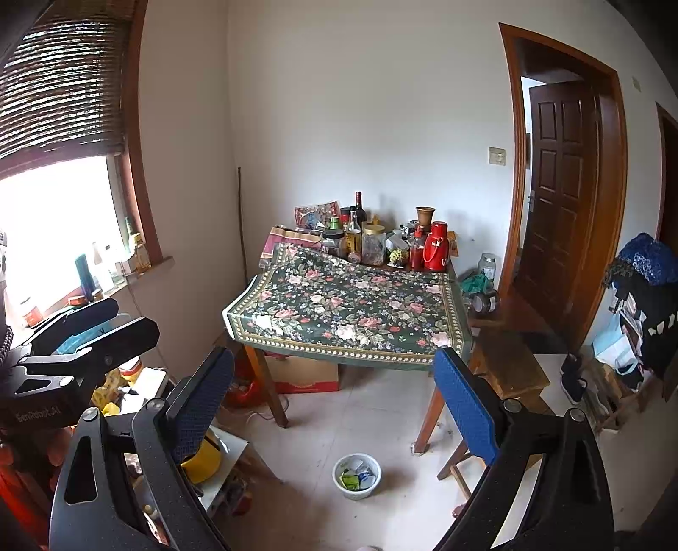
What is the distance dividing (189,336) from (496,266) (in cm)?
157.9

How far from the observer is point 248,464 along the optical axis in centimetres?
77.9

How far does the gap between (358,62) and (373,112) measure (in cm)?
28.1

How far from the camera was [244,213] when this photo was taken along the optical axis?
1.417m

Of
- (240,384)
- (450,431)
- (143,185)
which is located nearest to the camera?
(143,185)

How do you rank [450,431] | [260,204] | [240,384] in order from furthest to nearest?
[260,204], [240,384], [450,431]

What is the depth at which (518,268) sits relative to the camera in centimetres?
194.0

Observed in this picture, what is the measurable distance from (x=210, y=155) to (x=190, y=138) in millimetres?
163

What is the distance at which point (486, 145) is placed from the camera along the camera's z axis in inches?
36.24

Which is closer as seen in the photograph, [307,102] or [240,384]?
[307,102]

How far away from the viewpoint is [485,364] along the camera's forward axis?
817 millimetres

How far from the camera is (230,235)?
136.0 cm

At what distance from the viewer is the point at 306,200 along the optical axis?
4.242 ft

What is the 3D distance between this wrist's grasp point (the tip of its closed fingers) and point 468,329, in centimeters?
62.2

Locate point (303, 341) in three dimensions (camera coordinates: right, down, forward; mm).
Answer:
(-80, 174, 721)

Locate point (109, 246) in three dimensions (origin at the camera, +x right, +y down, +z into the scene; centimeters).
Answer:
(-83.2, -12.8, 70.4)

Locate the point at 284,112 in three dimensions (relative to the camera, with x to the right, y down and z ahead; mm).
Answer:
(-242, -850, 1106)

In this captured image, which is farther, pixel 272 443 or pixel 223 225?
pixel 223 225

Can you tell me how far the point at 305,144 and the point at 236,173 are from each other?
448 mm

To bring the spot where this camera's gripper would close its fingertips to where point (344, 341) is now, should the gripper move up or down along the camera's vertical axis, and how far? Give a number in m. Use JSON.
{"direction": "down", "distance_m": 0.127}

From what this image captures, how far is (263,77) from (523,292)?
251.1 centimetres

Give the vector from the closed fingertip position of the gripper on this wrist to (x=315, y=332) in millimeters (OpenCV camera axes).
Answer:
(-46, 106, 564)

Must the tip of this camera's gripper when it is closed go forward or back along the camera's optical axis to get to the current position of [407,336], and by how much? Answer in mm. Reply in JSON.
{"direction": "forward", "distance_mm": 503}

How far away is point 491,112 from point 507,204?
0.448m

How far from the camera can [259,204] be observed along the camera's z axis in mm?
1370

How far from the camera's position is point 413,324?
67.5 centimetres

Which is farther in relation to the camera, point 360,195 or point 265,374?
point 360,195
